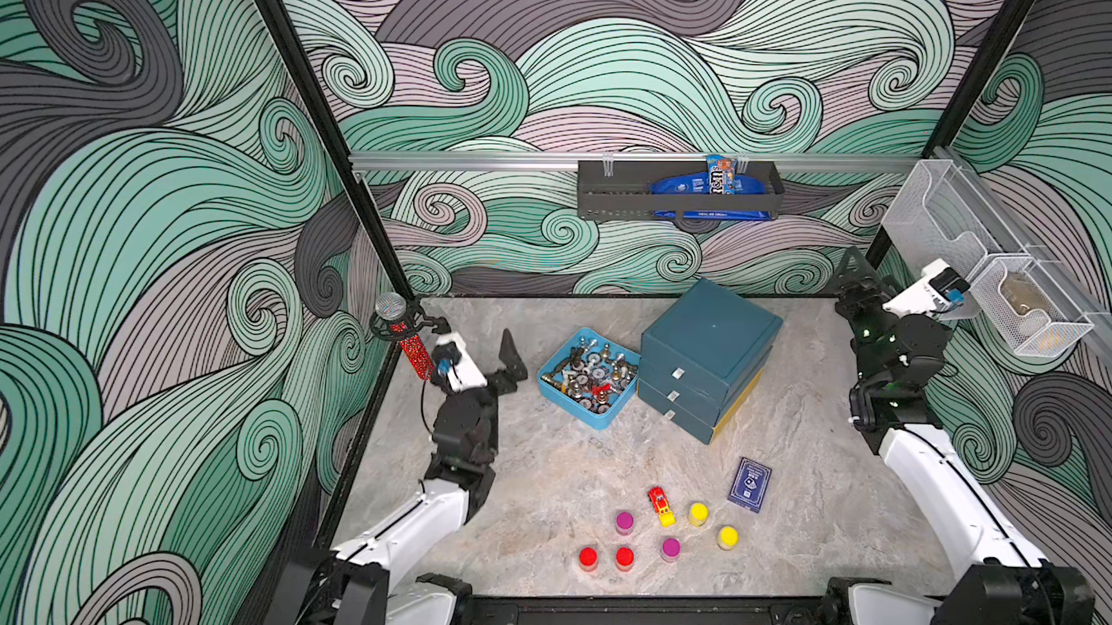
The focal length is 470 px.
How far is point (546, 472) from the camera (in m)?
0.929
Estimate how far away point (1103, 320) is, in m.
0.626
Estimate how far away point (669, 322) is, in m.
0.888
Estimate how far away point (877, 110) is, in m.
0.904
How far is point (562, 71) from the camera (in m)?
0.861
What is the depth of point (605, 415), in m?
0.956
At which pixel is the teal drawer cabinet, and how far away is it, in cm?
(703, 360), 82.1 cm
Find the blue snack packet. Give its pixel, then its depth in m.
(687, 182), 0.943 m
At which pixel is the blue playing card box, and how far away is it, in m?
(750, 482), 0.891 m
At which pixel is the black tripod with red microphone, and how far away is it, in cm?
(396, 318), 84.0 cm
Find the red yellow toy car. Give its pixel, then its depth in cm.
(658, 497), 86.7 cm
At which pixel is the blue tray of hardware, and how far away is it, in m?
(592, 377), 1.064 m
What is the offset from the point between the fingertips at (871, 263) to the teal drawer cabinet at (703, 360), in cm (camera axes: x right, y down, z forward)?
-23.8, 15.5, 10.1
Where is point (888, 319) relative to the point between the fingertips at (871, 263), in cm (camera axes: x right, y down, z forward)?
-2.1, 9.0, -7.9
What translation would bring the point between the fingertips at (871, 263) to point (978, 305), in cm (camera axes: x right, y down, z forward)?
17.1, 6.5, 0.8
